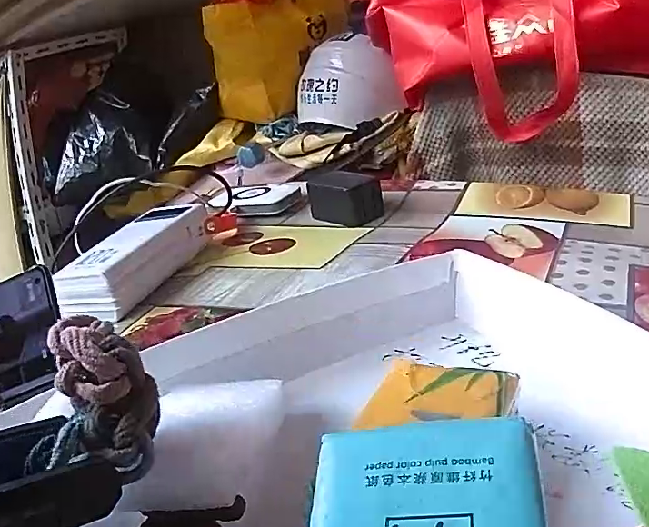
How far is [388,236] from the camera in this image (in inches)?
18.08

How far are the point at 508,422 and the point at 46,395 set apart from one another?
19.9 centimetres

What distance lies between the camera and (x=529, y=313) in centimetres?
25.4

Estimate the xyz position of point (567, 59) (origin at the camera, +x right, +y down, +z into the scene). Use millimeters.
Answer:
(240, -231, 532)

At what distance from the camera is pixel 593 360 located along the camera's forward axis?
218 millimetres

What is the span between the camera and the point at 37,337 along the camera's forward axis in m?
0.303

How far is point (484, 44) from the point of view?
59.8 cm

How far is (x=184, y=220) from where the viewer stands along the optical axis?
0.476 meters

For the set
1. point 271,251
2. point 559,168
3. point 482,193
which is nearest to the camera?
point 271,251

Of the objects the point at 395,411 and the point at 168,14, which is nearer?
the point at 395,411

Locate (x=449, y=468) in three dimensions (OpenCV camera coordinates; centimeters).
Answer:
(2.5, 4.2, 10.8)

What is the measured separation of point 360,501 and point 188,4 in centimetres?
115.4

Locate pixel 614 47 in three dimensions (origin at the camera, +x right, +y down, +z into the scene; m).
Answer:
(0.301, -0.264, 0.541)

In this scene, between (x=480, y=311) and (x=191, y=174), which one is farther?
(x=191, y=174)

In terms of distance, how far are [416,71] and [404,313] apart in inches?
18.44

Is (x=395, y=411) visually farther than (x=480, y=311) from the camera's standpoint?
No

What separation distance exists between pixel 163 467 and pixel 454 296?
193 millimetres

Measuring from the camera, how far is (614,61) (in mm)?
557

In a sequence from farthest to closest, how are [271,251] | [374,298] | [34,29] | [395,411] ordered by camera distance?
[34,29] > [271,251] > [374,298] > [395,411]

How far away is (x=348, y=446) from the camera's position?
0.119 m

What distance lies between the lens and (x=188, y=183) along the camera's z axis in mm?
1014

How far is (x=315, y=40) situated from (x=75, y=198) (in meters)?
0.521

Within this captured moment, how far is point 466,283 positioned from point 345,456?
193mm
